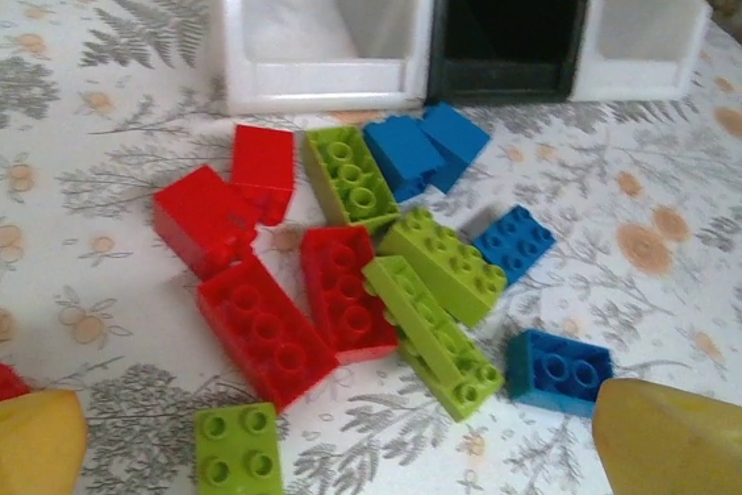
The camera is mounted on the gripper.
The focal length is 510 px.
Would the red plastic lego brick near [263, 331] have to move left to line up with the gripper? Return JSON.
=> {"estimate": false}
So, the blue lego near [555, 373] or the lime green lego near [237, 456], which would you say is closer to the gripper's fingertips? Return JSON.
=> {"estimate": "lime green lego"}
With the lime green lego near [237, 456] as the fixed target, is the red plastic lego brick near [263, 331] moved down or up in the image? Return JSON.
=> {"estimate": "down"}
